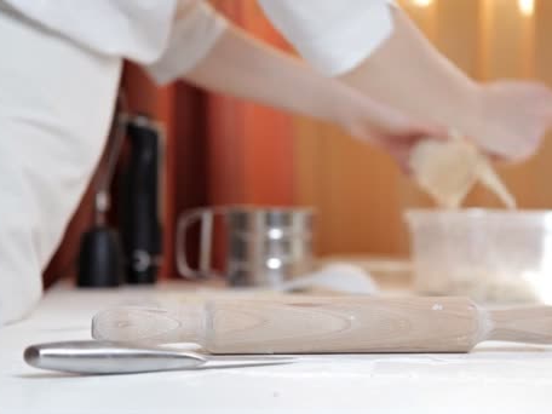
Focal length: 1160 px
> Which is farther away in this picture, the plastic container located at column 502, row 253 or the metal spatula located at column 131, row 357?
plastic container
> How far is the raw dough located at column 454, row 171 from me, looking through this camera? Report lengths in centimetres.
135.8
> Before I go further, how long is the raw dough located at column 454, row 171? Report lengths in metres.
0.132
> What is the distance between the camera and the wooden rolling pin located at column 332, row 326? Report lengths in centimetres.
90.8
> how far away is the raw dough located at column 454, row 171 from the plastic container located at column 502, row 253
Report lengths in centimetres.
12.4
